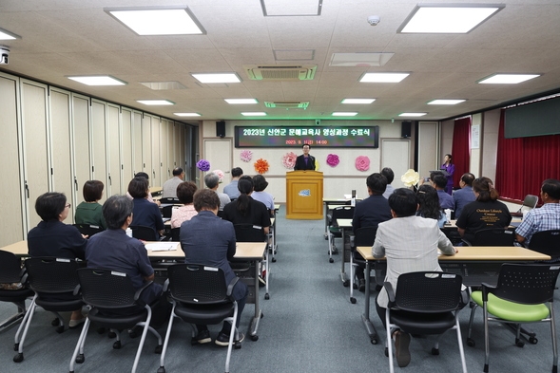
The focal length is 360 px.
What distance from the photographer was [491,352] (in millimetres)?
2835

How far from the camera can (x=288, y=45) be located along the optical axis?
13.1 ft

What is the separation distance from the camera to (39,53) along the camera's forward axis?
436 cm

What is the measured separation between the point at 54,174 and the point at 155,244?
13.9 ft

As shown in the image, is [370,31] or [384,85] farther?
[384,85]

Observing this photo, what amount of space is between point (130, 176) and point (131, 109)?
1691 mm

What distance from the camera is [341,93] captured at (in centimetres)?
700

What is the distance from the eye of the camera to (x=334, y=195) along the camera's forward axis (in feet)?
38.8

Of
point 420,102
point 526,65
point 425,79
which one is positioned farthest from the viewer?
point 420,102

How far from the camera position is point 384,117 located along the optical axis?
10.9 m

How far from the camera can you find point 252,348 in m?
2.87

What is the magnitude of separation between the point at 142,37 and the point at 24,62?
2.19 m

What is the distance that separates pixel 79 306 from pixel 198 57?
10.3ft

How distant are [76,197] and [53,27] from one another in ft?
14.4

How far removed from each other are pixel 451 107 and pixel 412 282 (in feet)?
25.5

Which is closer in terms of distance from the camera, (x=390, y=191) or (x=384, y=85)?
(x=390, y=191)

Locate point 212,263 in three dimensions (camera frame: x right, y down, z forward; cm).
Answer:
(-49, 56, 261)

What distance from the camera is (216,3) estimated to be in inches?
116

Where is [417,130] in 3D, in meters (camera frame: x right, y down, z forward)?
(4.53, -1.84, 11.78)

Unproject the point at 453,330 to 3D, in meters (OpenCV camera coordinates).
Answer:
(1.53, 1.27, 3.17)

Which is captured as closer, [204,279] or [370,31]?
[204,279]

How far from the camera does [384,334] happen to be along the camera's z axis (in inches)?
122

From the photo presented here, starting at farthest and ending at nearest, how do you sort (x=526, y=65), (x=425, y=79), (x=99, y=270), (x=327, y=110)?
(x=327, y=110) > (x=425, y=79) > (x=526, y=65) > (x=99, y=270)
